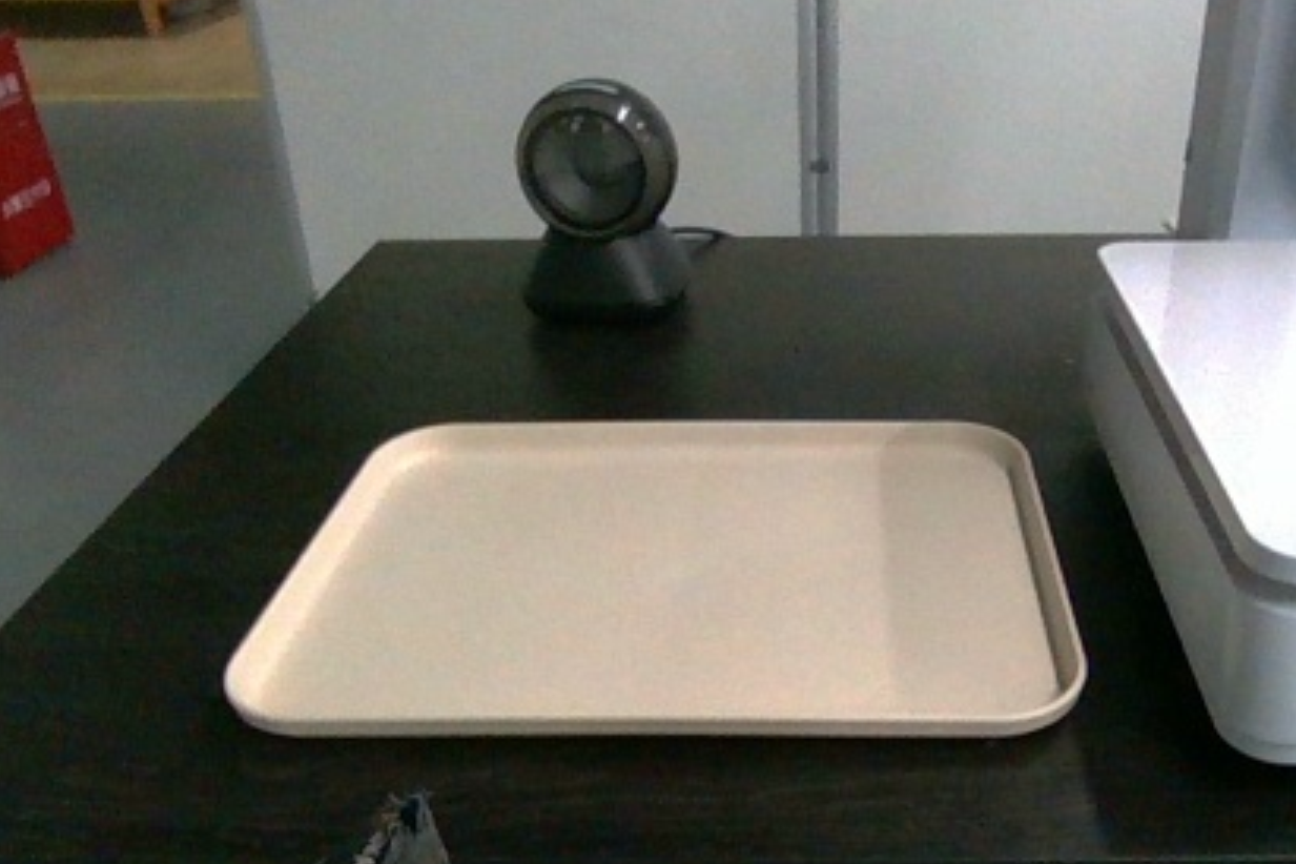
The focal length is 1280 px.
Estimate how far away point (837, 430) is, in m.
0.60
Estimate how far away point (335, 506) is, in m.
0.57
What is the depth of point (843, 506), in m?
0.56
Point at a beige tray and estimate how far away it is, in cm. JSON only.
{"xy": [512, 578], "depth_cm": 51.2}
